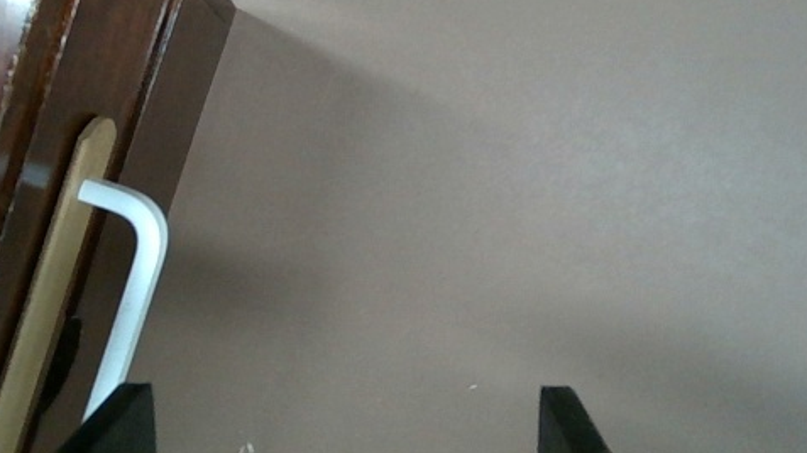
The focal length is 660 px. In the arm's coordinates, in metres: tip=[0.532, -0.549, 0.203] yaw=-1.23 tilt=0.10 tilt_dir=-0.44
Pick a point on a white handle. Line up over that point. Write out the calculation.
White handle: at (105, 195)
Spot straight below the gripper: (345, 275)
Error right in the image ≈ -0.077 m
Error up in the image ≈ 0.056 m
Image right, in the arm's axes = (cos(yaw), sin(yaw)) = (cos(-1.23), sin(-1.23)) = (0.334, -0.942)
Image up, in the arm's axes = (-sin(yaw), cos(yaw)) = (0.942, 0.334)
Move = error right × image right + error up × image up = -0.077 × (0.334, -0.942) + 0.056 × (0.942, 0.334) = (0.027, 0.091) m
Target = tip + move = (0.532, -0.549) + (0.027, 0.091) = (0.559, -0.458) m
Length of the move = √(0.027² + 0.091²) = 0.095 m
Lined up before moving (within 0.02 m)? 0.095 ≥ 0.02, so no
